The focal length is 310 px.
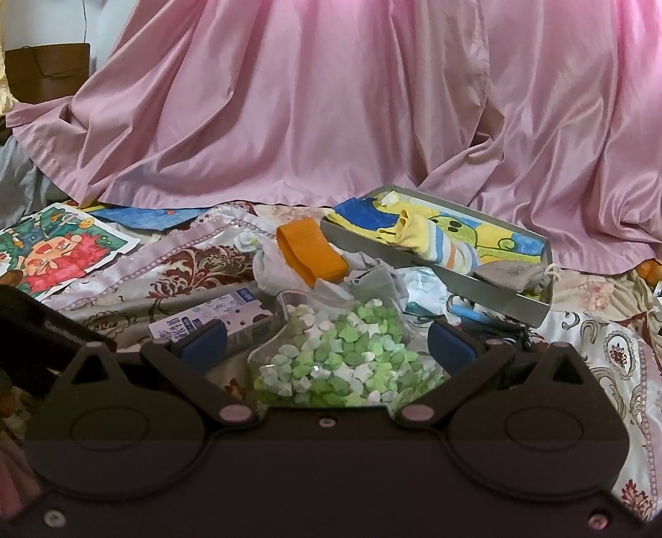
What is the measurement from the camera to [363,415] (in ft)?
0.188

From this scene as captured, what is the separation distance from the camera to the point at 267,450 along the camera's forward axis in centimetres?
4.6

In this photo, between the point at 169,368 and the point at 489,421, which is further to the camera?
the point at 169,368

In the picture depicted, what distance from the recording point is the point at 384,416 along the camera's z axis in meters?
0.057

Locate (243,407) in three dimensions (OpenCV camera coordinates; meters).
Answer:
(-0.018, 0.032, 0.058)

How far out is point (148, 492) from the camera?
3.2 cm

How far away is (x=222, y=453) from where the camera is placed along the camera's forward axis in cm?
4.4

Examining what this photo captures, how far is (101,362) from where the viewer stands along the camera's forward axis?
66 millimetres

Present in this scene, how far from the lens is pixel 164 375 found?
2.61 inches

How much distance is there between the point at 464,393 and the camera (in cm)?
6.2

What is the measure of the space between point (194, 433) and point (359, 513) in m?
0.034

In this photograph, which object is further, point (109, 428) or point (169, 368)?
point (169, 368)

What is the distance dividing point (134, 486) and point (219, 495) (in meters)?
0.015

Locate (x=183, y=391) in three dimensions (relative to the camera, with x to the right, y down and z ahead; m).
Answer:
(-0.035, 0.032, 0.061)

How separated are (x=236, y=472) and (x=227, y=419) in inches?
0.57
